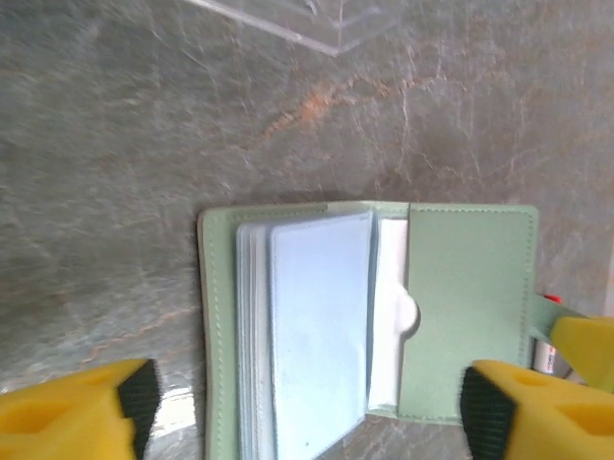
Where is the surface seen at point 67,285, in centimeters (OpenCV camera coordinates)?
(-6.5, 1.5, 10.7)

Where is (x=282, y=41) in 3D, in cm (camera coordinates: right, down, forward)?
(-0.9, -6.9, 14.6)

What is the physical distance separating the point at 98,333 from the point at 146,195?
4.2 cm

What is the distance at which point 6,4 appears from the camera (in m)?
0.093

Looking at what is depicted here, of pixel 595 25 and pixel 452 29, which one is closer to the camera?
pixel 452 29

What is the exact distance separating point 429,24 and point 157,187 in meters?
0.166

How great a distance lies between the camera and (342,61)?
16.7cm

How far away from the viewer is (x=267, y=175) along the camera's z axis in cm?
14.8

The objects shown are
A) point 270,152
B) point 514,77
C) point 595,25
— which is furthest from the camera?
point 595,25

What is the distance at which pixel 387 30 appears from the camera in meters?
0.184

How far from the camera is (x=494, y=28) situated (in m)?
0.252

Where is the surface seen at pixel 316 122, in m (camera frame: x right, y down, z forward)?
(0.004, -0.043, 0.161)

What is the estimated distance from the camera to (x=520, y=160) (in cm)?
30.1

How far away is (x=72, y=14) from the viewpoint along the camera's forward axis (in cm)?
10.2

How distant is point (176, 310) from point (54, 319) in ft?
0.113

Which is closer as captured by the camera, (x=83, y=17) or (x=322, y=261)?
(x=83, y=17)

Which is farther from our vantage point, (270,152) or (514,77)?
(514,77)

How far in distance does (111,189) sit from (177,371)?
0.062 meters

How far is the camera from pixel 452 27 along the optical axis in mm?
221

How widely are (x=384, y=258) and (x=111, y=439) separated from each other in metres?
0.128

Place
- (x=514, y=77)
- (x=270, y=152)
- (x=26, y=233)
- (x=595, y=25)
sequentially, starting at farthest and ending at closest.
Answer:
(x=595, y=25), (x=514, y=77), (x=270, y=152), (x=26, y=233)

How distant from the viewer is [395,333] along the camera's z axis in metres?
0.186

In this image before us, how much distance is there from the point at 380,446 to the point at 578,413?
16.7cm
